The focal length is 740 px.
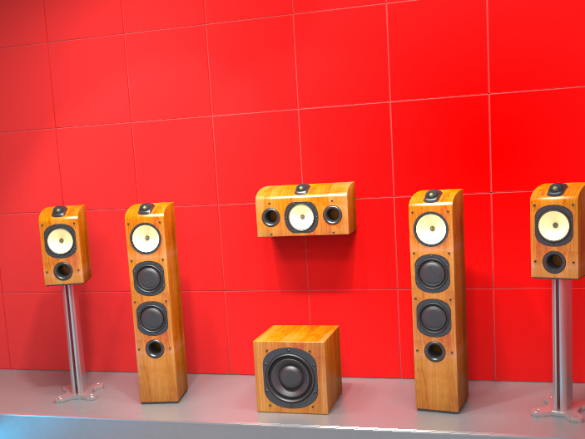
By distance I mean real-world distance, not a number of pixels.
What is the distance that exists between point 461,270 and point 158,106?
1.95m

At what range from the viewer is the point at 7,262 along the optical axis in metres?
4.61

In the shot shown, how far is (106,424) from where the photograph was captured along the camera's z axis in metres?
3.63

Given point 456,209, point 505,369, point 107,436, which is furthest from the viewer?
point 505,369

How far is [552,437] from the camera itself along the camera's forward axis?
10.1 ft

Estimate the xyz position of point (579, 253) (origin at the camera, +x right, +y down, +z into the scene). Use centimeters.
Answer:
(124, 15, 320)

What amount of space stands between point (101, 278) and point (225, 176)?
102 centimetres

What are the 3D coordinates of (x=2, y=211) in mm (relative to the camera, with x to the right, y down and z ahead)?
(-1806, -49, 4591)

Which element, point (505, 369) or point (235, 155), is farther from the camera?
point (235, 155)

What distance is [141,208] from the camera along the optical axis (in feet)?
12.3

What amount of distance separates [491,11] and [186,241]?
6.74 ft

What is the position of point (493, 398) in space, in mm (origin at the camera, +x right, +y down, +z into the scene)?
(991, 886, 3613)

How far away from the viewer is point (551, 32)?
3.68m

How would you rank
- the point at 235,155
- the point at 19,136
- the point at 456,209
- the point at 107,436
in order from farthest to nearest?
the point at 19,136 > the point at 235,155 > the point at 107,436 > the point at 456,209

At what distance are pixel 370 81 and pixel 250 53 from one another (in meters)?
0.69

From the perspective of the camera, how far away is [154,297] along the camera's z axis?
3768mm

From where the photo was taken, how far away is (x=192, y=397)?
12.8 feet

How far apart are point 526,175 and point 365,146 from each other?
2.74 ft

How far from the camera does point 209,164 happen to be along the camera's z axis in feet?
13.8

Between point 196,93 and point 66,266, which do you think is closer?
point 66,266

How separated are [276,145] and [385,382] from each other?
1424mm

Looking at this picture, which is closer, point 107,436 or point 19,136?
point 107,436

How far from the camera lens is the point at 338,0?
394 centimetres
